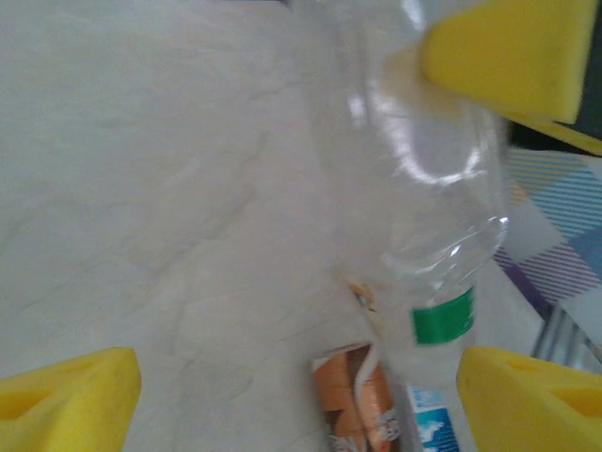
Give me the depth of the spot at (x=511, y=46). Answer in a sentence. The spot at (x=511, y=46) lies at roughly 8.8 centimeters from the camera.
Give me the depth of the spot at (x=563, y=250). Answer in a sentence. The spot at (x=563, y=250) lies at roughly 58.9 centimeters from the camera.
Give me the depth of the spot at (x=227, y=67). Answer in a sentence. The spot at (x=227, y=67) lies at roughly 50.4 centimeters from the camera.
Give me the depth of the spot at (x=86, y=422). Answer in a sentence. The spot at (x=86, y=422) lies at roughly 7.1 centimeters from the camera.
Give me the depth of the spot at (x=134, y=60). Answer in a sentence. The spot at (x=134, y=60) lies at roughly 42.8 centimeters from the camera.
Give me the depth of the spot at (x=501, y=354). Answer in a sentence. The spot at (x=501, y=354) lies at roughly 8.2 centimeters from the camera.
